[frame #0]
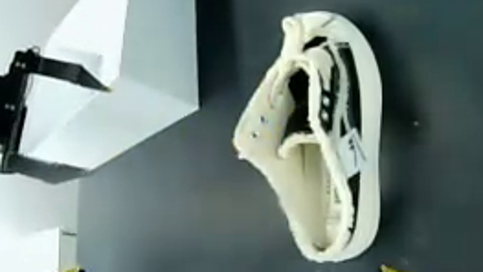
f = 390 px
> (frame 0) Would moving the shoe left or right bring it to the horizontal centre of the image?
left
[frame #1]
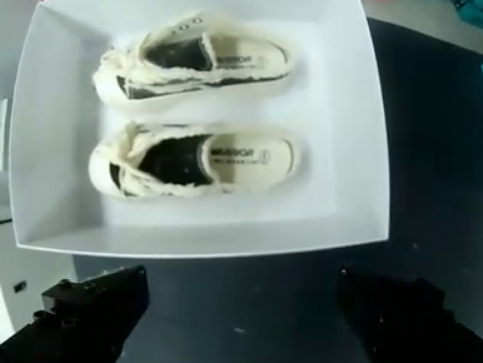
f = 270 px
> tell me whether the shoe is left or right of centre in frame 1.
left
